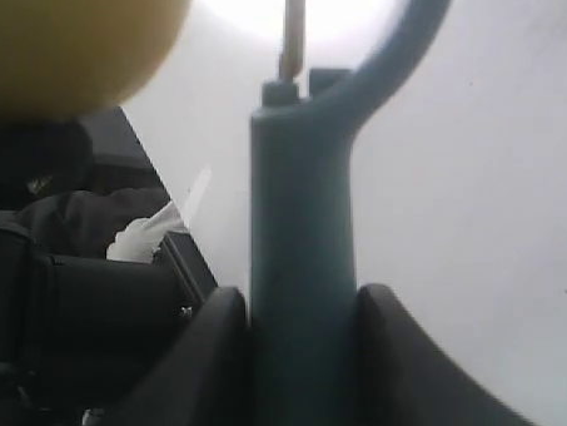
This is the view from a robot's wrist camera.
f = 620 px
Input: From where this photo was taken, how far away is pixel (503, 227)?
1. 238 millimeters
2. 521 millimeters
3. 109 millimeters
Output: 1.
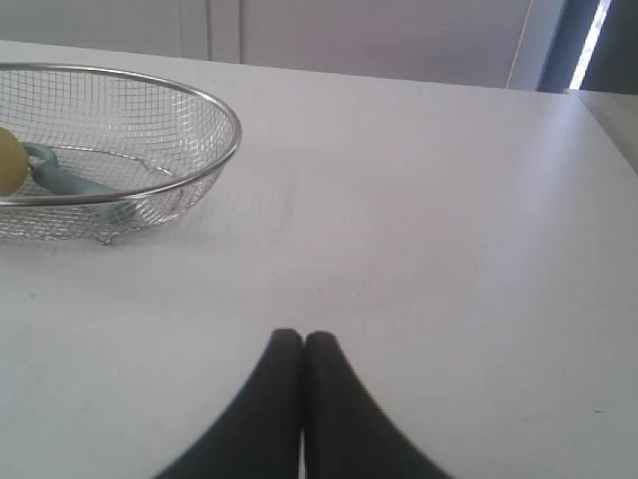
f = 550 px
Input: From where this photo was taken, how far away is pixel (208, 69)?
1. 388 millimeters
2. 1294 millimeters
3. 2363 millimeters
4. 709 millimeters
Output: 4.
